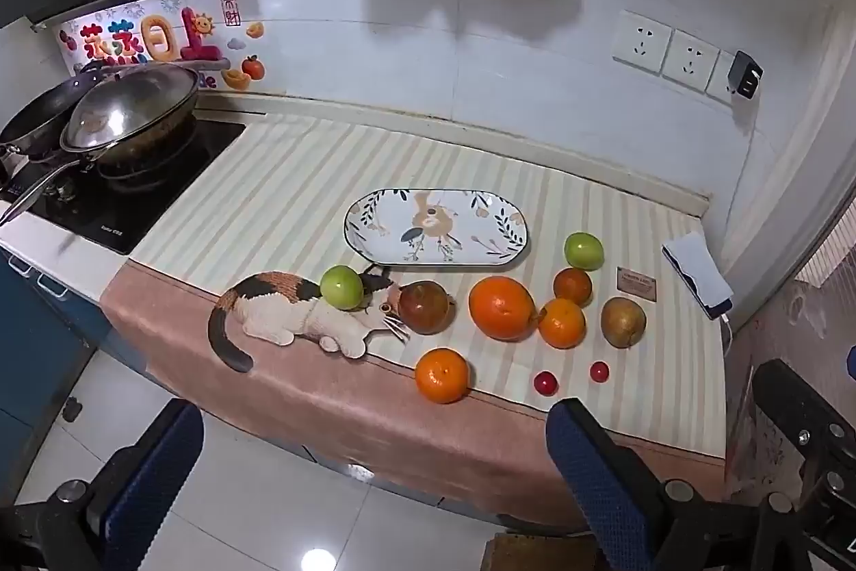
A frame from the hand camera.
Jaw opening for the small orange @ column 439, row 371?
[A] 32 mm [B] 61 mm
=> B
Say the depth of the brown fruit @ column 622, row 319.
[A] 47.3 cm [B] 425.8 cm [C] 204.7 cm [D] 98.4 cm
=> A
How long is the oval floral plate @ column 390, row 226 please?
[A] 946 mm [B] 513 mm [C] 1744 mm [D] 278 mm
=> D
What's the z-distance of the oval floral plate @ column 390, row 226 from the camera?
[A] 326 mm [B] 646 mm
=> B
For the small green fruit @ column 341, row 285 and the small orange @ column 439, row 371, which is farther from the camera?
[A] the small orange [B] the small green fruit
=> B
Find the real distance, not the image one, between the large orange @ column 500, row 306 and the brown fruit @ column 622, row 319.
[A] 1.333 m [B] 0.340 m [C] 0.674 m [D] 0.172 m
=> D
